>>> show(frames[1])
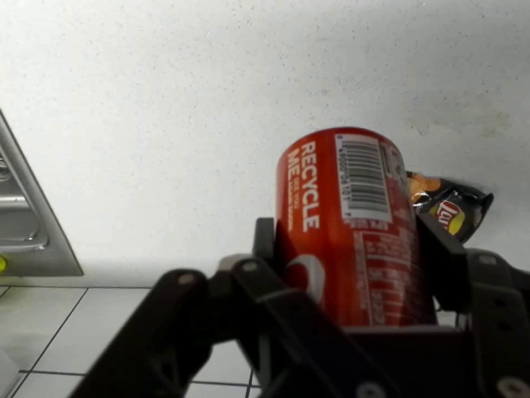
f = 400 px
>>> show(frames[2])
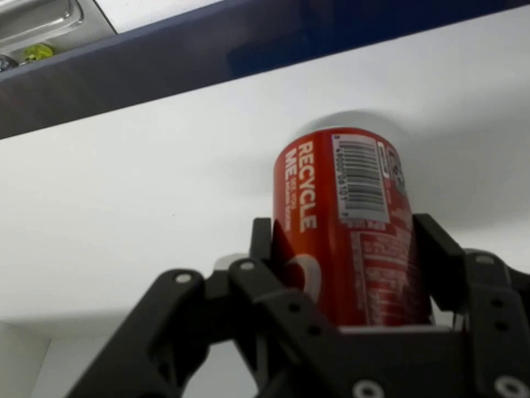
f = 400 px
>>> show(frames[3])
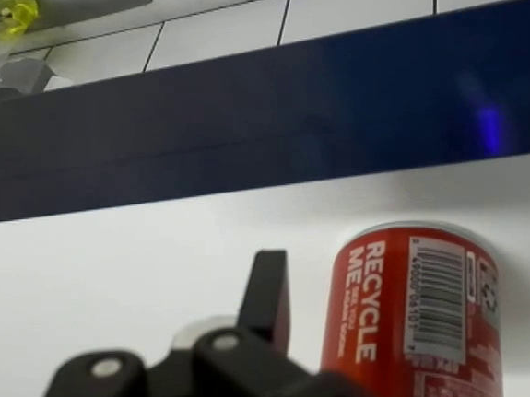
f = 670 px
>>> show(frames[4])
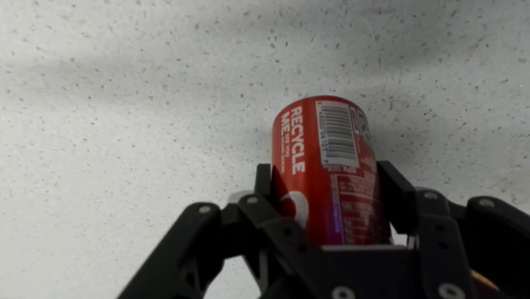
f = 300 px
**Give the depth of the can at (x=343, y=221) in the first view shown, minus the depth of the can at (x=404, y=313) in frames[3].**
-5.6 cm

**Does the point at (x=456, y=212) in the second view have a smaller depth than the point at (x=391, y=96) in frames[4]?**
no

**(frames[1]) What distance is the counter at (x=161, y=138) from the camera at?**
around 65.6 cm

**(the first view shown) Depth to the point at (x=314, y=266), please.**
around 13.5 cm

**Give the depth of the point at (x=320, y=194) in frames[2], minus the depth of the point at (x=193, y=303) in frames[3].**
-12.5 cm

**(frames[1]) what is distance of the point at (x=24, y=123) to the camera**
around 68.3 cm

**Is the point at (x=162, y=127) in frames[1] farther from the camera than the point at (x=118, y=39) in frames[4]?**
yes

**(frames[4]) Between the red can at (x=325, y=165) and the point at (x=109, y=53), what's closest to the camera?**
the red can at (x=325, y=165)

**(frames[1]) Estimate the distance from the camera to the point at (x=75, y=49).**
around 59.4 cm

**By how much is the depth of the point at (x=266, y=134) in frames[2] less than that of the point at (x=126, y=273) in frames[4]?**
17.8 cm

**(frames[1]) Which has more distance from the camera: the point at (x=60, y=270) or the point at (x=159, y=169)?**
the point at (x=60, y=270)

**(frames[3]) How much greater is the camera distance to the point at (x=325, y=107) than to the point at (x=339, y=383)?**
around 13.8 cm

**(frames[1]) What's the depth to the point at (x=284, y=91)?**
around 57.8 cm

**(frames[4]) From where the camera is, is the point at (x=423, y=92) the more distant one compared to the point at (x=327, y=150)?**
yes

